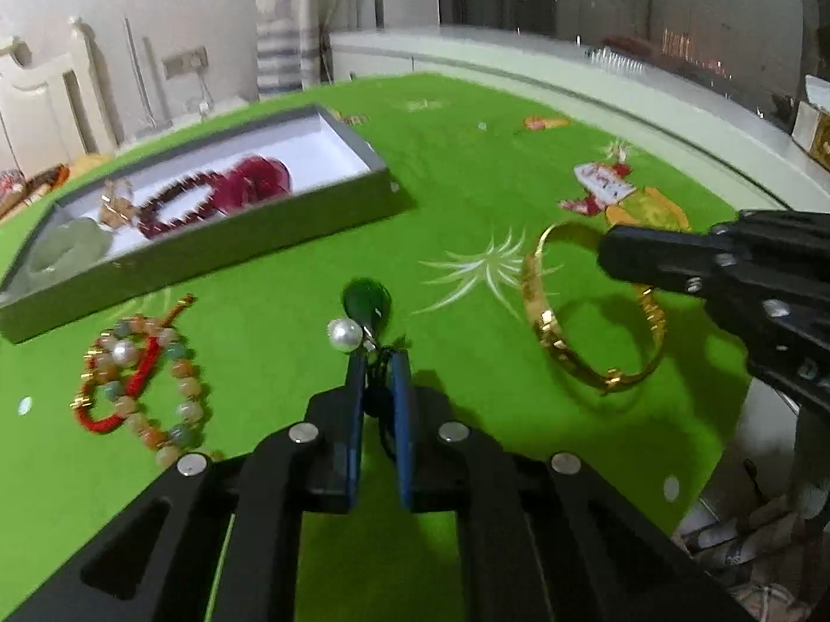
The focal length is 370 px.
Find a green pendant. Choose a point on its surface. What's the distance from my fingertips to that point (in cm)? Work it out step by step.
Where the fingertips would meet: pixel (378, 368), depth ~ 13.1 cm
Green pendant: pixel (366, 298), depth ~ 15.9 cm
Forward = object depth - fingertip depth = 15.9 - 13.1 = 2.8 cm
Right of the fingertips ~ -0.6 cm
Down from the fingertips ~ -2.4 cm
Total distance = sqrt(forward**2 + right**2 + down**2) = sqrt(2.8**2 + (-0.6)**2 + (-2.4)**2) = 3.7 cm
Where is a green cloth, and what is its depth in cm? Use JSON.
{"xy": [275, 311], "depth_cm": 16.7}
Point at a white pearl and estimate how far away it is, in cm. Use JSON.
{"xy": [345, 335], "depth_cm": 14.1}
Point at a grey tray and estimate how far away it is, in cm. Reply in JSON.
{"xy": [203, 252], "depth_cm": 18.1}
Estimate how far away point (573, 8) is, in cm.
159.1
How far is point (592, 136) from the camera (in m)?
0.314
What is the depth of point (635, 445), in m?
0.101
